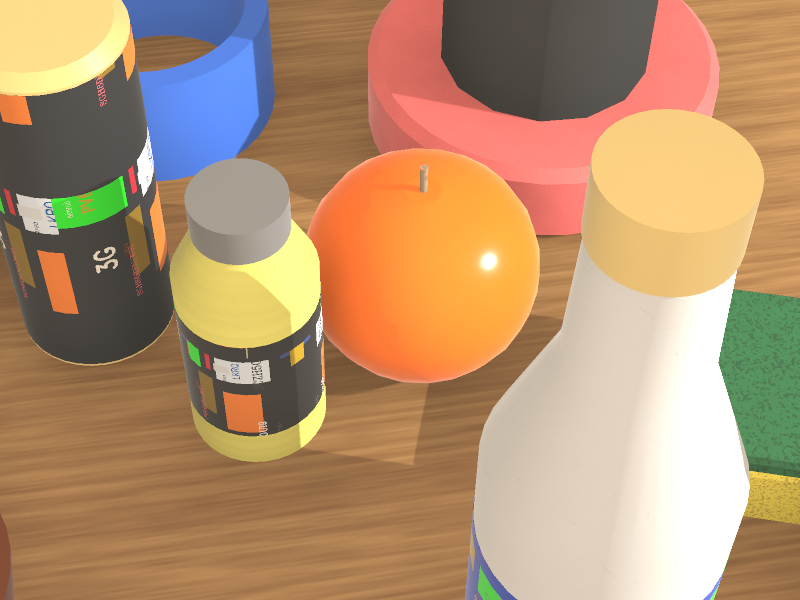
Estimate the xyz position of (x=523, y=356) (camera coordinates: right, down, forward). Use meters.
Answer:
(0.043, 0.020, 0.527)

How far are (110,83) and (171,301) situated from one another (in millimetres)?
113

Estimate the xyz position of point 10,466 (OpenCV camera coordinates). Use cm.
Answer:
(-12.8, 5.5, 49.6)

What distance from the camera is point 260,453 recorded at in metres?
0.494

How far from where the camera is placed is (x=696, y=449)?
0.303 metres

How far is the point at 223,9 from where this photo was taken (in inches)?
23.94

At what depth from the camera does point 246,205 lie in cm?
43.0

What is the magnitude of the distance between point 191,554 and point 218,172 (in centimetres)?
12.4

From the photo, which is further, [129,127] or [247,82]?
[247,82]

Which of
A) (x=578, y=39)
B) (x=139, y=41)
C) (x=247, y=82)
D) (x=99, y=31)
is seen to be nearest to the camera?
(x=99, y=31)

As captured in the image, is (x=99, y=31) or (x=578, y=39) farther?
(x=578, y=39)

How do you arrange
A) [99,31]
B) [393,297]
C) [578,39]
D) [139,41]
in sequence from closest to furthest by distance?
[99,31] < [393,297] < [578,39] < [139,41]

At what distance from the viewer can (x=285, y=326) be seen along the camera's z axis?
44.9cm

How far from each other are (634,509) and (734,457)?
0.027 meters

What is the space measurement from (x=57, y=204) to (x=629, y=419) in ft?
0.736

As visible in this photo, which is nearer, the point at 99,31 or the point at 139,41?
the point at 99,31

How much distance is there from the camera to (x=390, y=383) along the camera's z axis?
1.702 ft

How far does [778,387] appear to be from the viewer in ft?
1.571

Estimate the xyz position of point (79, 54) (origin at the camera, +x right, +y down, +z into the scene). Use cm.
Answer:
(-9.0, -6.9, 42.4)

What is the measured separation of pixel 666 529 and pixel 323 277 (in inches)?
7.75

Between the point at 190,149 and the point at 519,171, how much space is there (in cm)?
12.6

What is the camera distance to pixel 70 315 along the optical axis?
1.628ft

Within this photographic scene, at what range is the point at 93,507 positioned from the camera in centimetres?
48.6
